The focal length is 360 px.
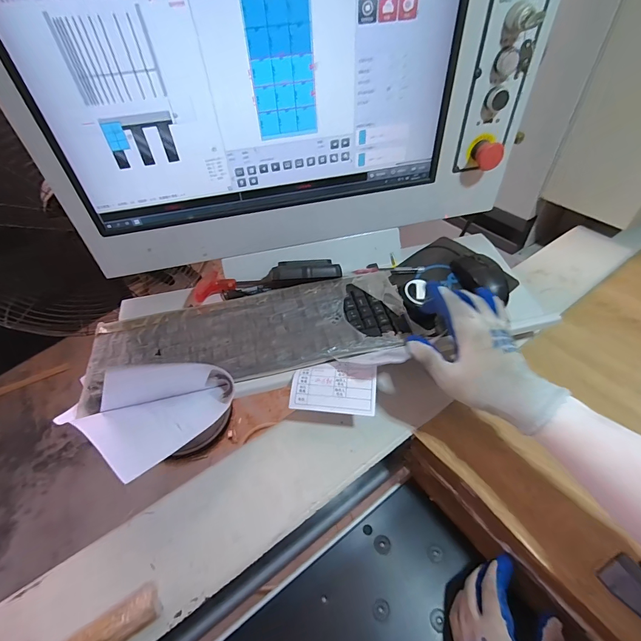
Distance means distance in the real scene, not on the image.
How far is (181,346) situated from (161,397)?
0.247ft

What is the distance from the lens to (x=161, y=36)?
0.368m

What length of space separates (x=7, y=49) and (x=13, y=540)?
174.4 centimetres

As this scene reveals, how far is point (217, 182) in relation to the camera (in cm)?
48.5

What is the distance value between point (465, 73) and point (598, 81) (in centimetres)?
36.3

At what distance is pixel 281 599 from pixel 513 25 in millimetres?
744

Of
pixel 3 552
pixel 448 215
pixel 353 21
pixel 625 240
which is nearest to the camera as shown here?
pixel 353 21

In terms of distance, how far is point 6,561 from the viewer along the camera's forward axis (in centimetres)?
132.3

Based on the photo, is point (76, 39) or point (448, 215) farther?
point (448, 215)

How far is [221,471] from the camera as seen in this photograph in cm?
44.4

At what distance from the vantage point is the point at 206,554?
38.3 centimetres

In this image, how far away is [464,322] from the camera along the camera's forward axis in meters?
0.394

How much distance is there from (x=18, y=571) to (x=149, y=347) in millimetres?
1471

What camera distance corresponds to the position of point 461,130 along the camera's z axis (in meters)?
0.512

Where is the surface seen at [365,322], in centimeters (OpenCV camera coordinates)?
(6.4, 0.2, 51.1)

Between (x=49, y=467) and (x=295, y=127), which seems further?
(x=49, y=467)

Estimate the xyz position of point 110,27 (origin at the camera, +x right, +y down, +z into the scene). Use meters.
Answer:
(-0.207, -0.289, 0.354)

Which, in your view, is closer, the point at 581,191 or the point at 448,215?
the point at 448,215

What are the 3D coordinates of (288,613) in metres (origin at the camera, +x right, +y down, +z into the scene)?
(-0.040, 0.356, 0.437)

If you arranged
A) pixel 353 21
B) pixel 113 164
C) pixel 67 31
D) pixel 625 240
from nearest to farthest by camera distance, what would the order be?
1. pixel 67 31
2. pixel 353 21
3. pixel 113 164
4. pixel 625 240

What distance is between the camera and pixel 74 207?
46.4 cm

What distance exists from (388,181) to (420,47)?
16.4 centimetres

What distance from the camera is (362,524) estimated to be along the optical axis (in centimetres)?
50.2
